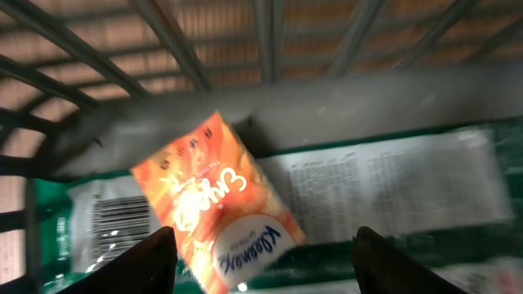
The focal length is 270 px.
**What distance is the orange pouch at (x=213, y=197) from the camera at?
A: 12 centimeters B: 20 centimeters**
A

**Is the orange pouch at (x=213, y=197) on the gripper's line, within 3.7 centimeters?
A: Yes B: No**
A

